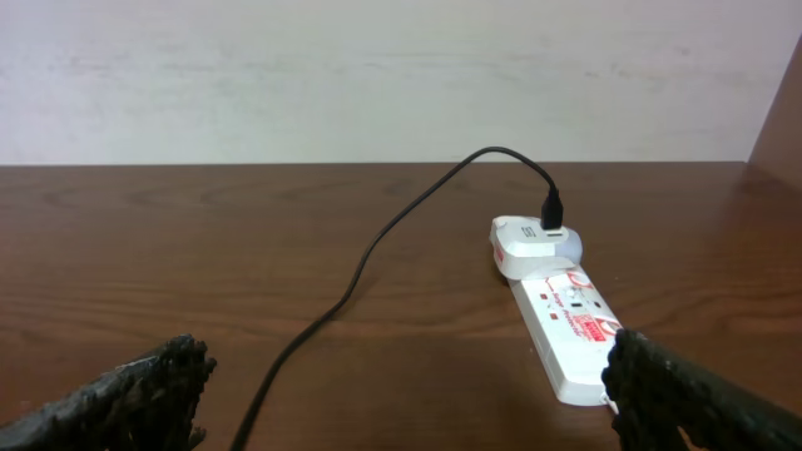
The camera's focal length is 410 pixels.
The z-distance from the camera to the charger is 0.343 metres.
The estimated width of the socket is 0.064 metres.
